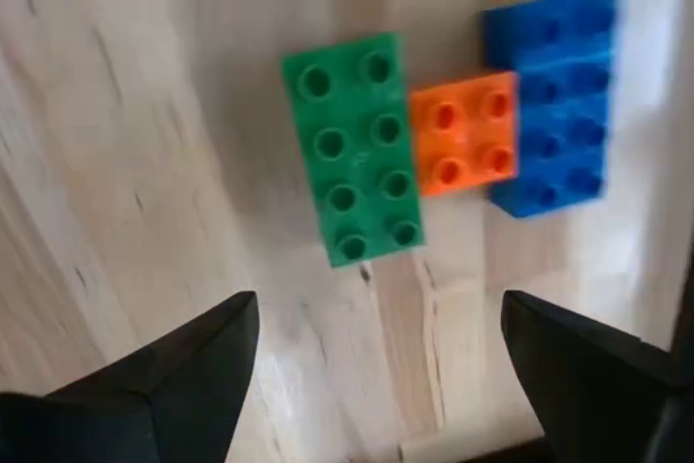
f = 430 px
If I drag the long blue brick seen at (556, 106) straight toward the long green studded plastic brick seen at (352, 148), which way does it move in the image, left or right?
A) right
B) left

B)

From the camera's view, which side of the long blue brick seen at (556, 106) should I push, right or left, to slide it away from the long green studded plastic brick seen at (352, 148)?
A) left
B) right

A)

